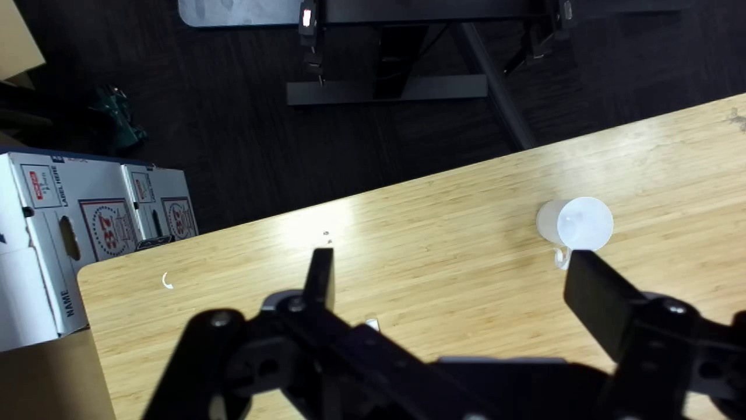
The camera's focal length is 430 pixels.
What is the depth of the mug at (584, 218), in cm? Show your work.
True size ~ 9.0 cm
Opposite edges: (547, 240), (607, 206)
Size in the image = sqrt((607 - 547)**2 + (240 - 206)**2) = 69 px
Distance = focal length * true size / size in the image = 430 * 9.0 / 69 = 56.1 cm
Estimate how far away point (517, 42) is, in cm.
136.3
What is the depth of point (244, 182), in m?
1.432
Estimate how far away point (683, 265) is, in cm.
63.8
